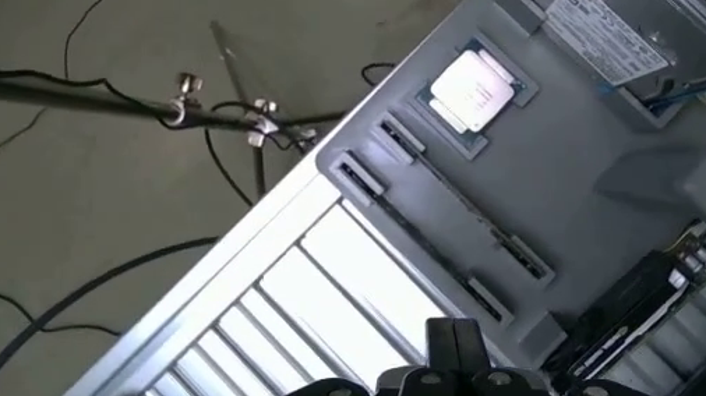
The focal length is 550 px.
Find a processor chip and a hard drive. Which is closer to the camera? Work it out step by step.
Processor chip: pixel (473, 91), depth ≈ 34.8 cm
Hard drive: pixel (648, 18), depth ≈ 24.5 cm
Comparison: 24.5 < 34.8
Closer: hard drive
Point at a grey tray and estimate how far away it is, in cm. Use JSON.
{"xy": [620, 165], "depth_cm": 34.4}
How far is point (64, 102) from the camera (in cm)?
37.2
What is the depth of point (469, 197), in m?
0.36
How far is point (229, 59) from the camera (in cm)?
121.8
